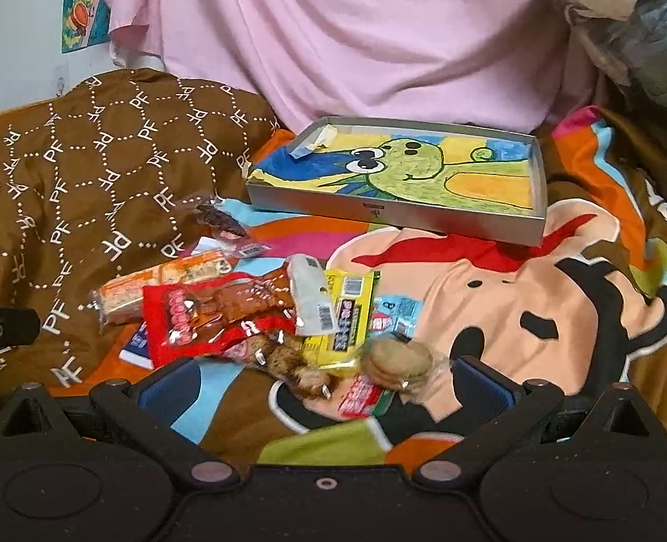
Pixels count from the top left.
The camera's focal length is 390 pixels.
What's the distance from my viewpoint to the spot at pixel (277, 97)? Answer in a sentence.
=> The camera depth at the spot at pixel (277, 97) is 62.3 cm.
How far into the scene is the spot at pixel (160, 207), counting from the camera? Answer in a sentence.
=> Relative to the camera, the spot at pixel (160, 207) sits at a depth of 42.5 cm.
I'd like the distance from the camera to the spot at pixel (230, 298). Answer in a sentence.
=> The camera depth at the spot at pixel (230, 298) is 31.3 cm.
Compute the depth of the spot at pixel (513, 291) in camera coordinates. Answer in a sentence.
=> The spot at pixel (513, 291) is at a depth of 32.5 cm.
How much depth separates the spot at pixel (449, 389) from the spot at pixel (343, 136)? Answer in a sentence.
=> The additional distance from the camera to the spot at pixel (343, 136), beyond the spot at pixel (449, 389), is 36.0 cm.
